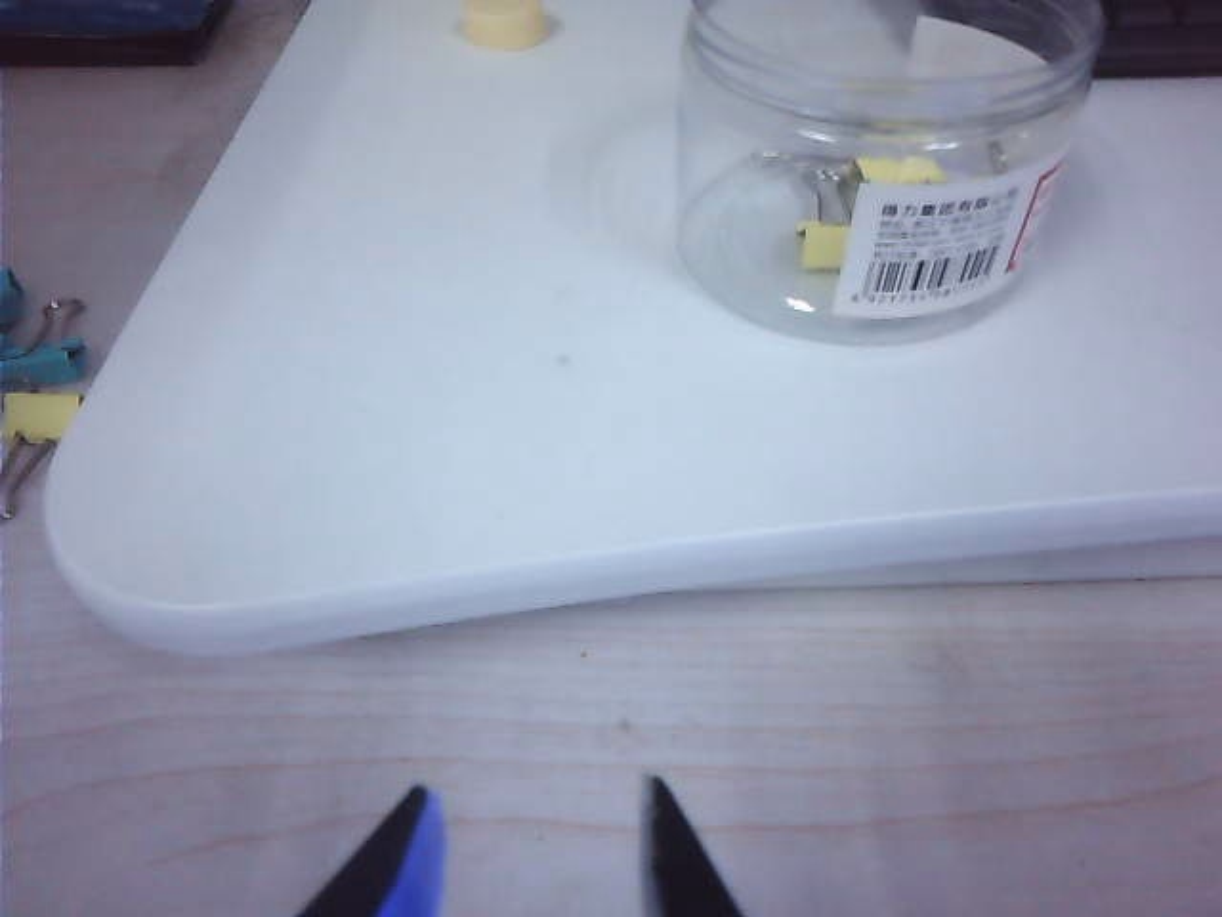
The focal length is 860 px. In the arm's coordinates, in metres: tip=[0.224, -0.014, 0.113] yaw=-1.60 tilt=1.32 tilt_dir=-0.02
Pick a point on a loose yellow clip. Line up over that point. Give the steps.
Loose yellow clip: at (35, 421)
Spot straight below the gripper: below the picture
Offset right in the picture ≈ -0.187 m
Offset up in the picture ≈ 0.168 m
Picture right, in the arm's axes = (cos(yaw), sin(yaw)) = (cos(-1.60), sin(-1.60)) = (-0.029, -1.000)
Picture up, in the arm's axes = (-sin(yaw), cos(yaw)) = (1.000, -0.029)
Move = offset right * picture right + offset up * picture up = -0.187 * (-0.029, -1.000) + 0.168 * (1.000, -0.029) = (0.173, 0.182) m
New position = tip + move = (0.224, -0.014) + (0.173, 0.182) = (0.397, 0.168) m
Length of the move = sqrt(0.173^2 + 0.182^2) = 0.251 m
Already lined up (within 0.02 m)? 0.251 >= 0.02, so no
